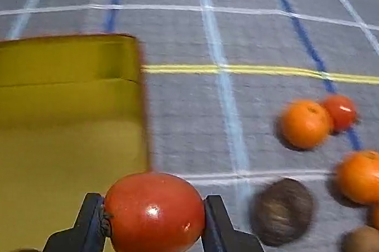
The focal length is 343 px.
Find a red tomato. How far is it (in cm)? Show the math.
Location: (153, 218)
Edges: (110, 226), (203, 207)
Size in pixels = √((203 - 110)² + (226 - 207)²) = 95 px
Actual size ≈ 3.1 cm
Distance from the camera = focal length × actual size / size in pixels = 343 × 3.1 / 95 = 11.2 cm
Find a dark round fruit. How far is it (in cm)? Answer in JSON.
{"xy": [282, 211], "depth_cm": 18.4}
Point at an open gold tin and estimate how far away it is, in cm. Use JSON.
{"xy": [17, 161], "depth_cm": 23.4}
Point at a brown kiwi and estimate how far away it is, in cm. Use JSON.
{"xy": [364, 244], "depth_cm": 17.0}
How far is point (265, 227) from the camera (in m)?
0.186
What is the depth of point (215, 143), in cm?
24.8
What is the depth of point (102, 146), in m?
0.244
